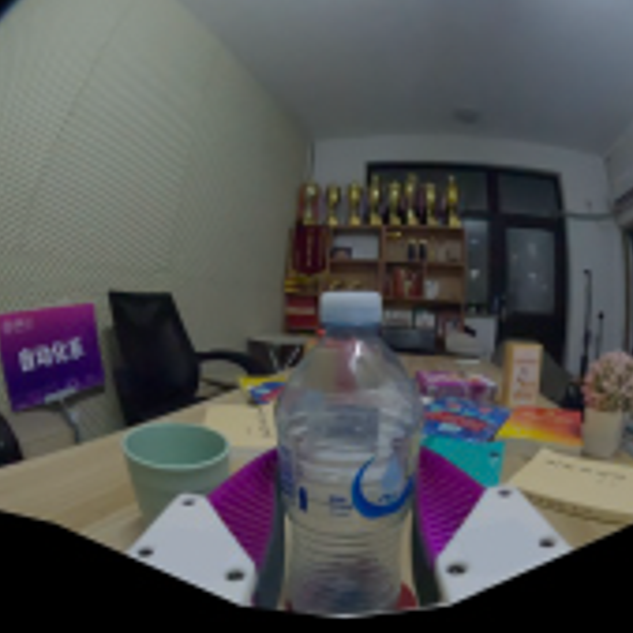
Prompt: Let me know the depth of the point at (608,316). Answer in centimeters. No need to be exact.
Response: 258 centimeters

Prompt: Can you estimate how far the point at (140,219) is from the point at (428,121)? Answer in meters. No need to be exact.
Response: 2.94 meters

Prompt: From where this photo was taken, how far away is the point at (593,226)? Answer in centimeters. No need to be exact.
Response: 261 centimeters

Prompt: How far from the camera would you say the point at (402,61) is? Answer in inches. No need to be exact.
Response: 78 inches

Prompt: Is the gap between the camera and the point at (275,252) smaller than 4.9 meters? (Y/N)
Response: Y

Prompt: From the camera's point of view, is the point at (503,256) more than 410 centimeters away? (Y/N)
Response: N

